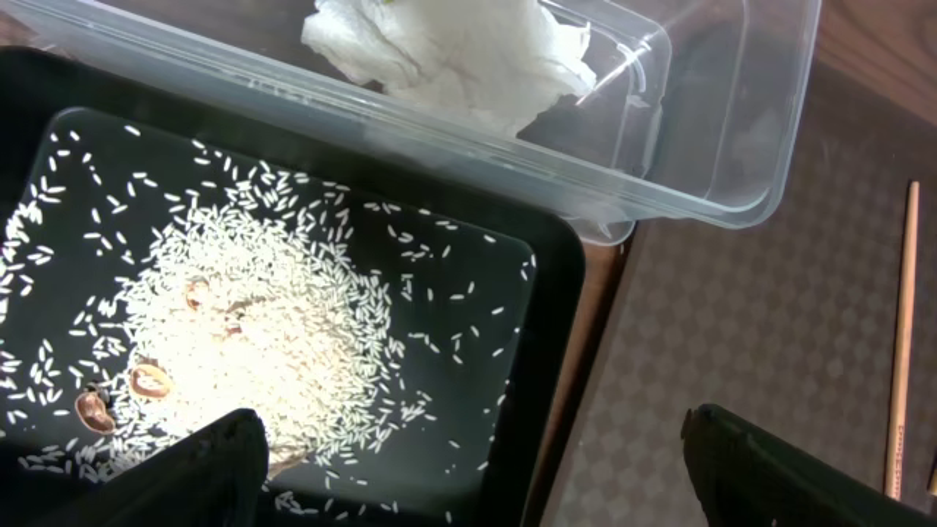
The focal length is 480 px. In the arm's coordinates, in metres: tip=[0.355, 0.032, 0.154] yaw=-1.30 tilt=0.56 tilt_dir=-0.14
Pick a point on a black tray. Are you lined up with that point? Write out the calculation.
Black tray: pixel (50, 85)
Spot straight below the gripper: (396, 343)
Gap right in the picture: about -0.153 m
Gap up in the picture: about 0.116 m
Picture right, in the arm's axes = (cos(yaw), sin(yaw)) = (cos(-1.30), sin(-1.30)) = (0.267, -0.964)
Picture up, in the arm's axes = (-sin(yaw), cos(yaw)) = (0.964, 0.267)
Move = gap right * picture right + gap up * picture up = -0.153 * (0.267, -0.964) + 0.116 * (0.964, 0.267) = (0.071, 0.178) m
Goal = tip + move = (0.355, 0.032) + (0.071, 0.178) = (0.426, 0.210) m
Length of the move = sqrt(0.071^2 + 0.178^2) = 0.192 m
Lined up (within 0.02 m)? 0.192 >= 0.02, so no
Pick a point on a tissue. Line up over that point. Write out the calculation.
Tissue: pixel (473, 57)
Spot straight below the gripper: (396, 343)
Gap right in the picture: about 0.033 m
Gap up in the picture: about 0.144 m
Picture right, in the arm's axes = (cos(yaw), sin(yaw)) = (cos(-1.30), sin(-1.30)) = (0.267, -0.964)
Picture up, in the arm's axes = (-sin(yaw), cos(yaw)) = (0.964, 0.267)
Move = gap right * picture right + gap up * picture up = 0.033 * (0.267, -0.964) + 0.144 * (0.964, 0.267) = (0.148, 0.007) m
Goal = tip + move = (0.355, 0.032) + (0.148, 0.007) = (0.503, 0.039) m
Length of the move = sqrt(0.148^2 + 0.007^2) = 0.148 m
Lined up to begin with (within 0.02 m)? 0.148 >= 0.02, so no
